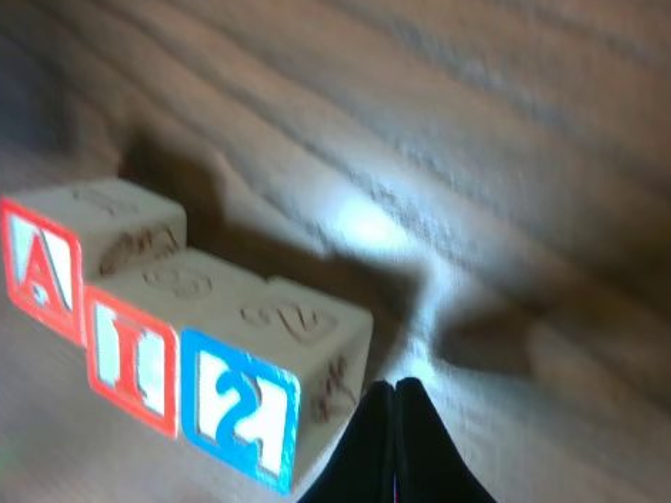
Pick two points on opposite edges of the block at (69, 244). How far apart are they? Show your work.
Physical span ≈ 4.1 cm
Opposite edges: (12, 301), (132, 184)
Span in the image = √((132 − 12)² + (301 − 184)²) = 168 px
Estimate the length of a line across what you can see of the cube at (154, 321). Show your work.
Physical span ≈ 4.0 cm
Opposite edges: (108, 398), (197, 250)
Span in the image = √((197 − 108)² + (398 − 250)²) = 173 px
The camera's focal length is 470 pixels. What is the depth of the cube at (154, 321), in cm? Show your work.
Depth = focal length × physical span ÷ span in the image = 470 × 4.0 ÷ 173 = 10.9 cm
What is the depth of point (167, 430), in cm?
10.2
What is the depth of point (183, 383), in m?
0.096
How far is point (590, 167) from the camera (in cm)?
8.2
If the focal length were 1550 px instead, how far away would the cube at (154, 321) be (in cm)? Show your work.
Depth = focal length × physical span ÷ span in the image = 1550 × 4.0 ÷ 173 = 35.8 cm
